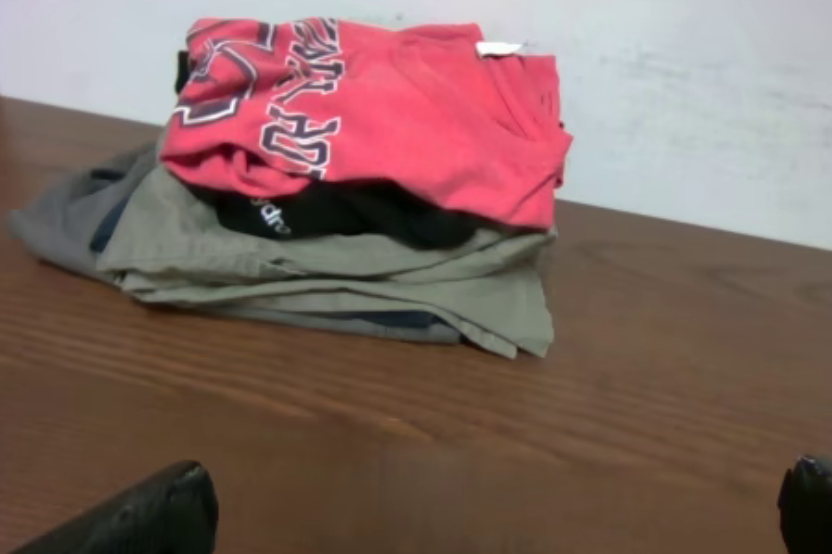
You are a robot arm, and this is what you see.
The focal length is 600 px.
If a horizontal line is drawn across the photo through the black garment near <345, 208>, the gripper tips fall below it.
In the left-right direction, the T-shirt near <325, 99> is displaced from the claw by 10.7cm to the left.
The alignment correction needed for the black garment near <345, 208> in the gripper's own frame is 9.4cm to the left and 5.1cm down.
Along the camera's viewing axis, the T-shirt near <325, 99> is 36.5cm out.
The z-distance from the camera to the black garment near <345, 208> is 36.4cm.
